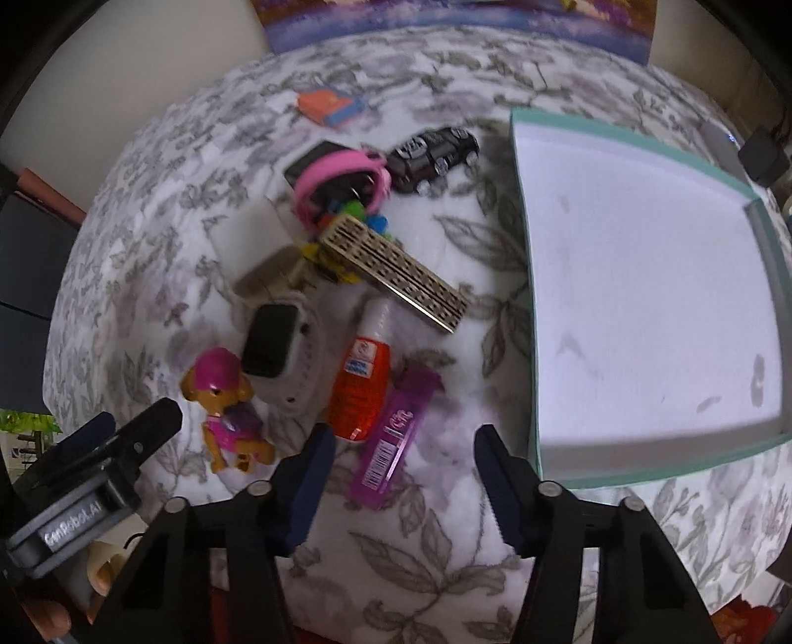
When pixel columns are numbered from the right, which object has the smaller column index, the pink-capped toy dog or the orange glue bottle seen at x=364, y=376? the orange glue bottle
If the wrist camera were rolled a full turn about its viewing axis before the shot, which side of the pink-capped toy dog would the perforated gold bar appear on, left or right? right
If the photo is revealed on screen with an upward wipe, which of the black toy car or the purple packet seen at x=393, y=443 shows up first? the purple packet
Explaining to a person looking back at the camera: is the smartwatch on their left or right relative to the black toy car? right
